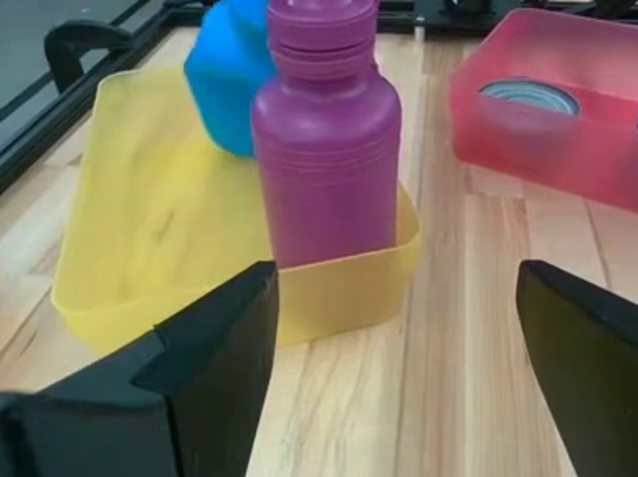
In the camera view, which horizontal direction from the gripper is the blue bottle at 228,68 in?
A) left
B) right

A

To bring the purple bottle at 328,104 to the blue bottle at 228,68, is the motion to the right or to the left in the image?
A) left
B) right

A

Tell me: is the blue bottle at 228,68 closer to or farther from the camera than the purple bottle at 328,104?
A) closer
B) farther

B

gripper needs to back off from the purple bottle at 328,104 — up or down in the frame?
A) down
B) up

A

